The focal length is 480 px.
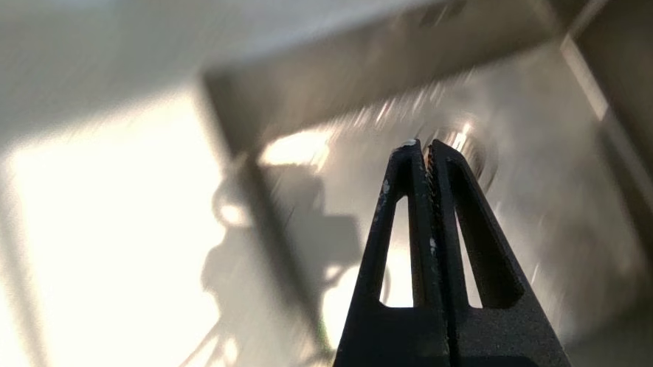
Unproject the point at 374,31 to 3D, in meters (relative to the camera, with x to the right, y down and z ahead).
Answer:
(0.047, -0.148, 0.464)

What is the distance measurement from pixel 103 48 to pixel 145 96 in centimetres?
5.5

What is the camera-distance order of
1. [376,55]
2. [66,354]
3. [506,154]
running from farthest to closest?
[506,154]
[376,55]
[66,354]

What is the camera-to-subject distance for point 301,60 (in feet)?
1.544

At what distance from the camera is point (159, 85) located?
1.350 ft

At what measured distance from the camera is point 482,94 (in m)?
0.655

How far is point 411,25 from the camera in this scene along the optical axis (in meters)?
0.476

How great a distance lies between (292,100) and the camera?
54.3 centimetres

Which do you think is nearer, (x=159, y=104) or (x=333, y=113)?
(x=159, y=104)

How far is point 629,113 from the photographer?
60.3 cm

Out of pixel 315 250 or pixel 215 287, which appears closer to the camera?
pixel 215 287

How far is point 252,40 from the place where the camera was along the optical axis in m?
0.433

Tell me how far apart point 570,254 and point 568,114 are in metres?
0.201

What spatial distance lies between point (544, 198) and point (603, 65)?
202 mm

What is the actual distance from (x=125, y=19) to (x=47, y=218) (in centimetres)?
17.3

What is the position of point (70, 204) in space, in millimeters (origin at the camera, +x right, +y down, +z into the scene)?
(-192, 16, 389)

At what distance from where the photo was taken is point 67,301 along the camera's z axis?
1.236 feet

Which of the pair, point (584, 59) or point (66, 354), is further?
point (584, 59)

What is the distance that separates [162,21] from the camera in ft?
1.398

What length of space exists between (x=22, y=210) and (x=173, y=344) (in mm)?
151

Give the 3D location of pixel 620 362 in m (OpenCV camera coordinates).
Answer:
(0.289, 0.177, 0.441)

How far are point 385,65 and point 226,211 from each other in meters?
0.259

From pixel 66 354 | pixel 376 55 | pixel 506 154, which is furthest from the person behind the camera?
pixel 506 154
